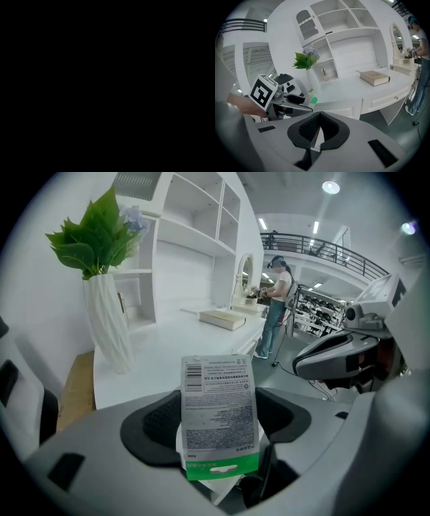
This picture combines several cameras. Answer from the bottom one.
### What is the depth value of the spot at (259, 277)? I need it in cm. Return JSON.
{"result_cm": 207.5}

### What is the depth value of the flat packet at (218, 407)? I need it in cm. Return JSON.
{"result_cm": 8.9}

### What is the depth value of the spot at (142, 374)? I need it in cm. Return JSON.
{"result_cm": 19.5}

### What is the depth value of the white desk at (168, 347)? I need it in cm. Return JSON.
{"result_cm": 30.0}

